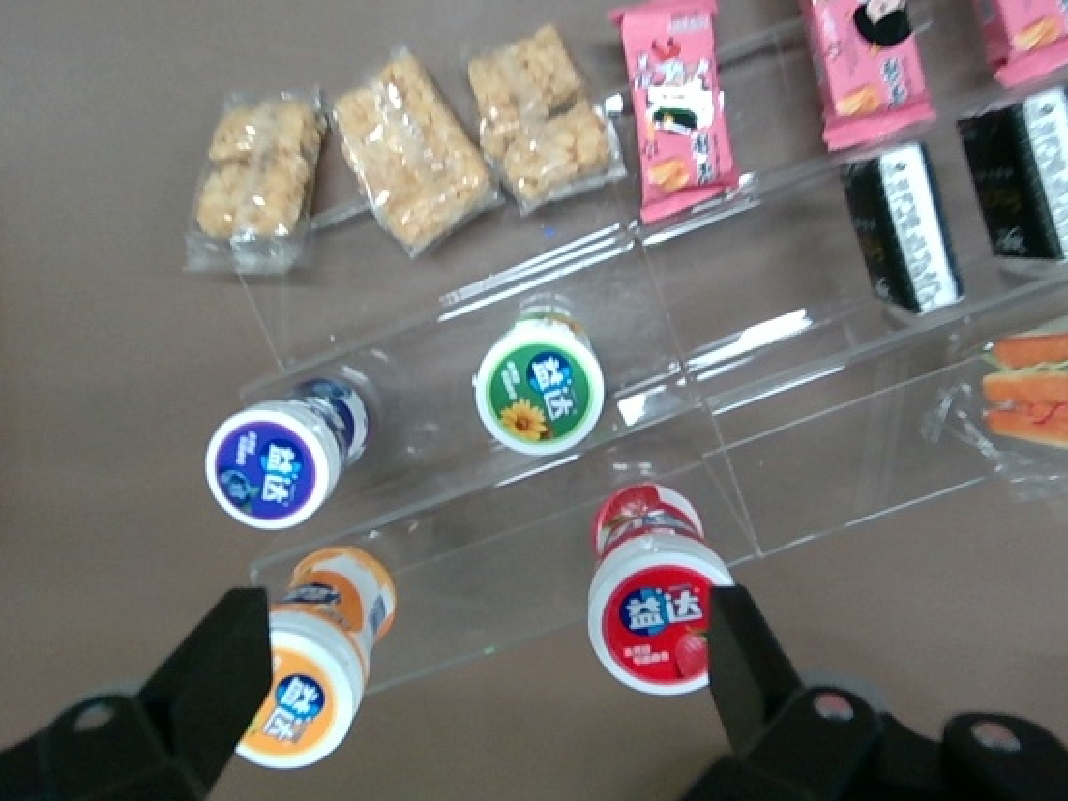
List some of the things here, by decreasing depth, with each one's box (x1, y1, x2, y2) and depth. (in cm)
black box: [842, 143, 964, 313]; 32.7 cm
white bottle green label: [488, 342, 594, 443]; 31.8 cm
white bottle orange label: [244, 646, 339, 756]; 27.1 cm
white bottle red cap: [588, 486, 733, 695]; 26.2 cm

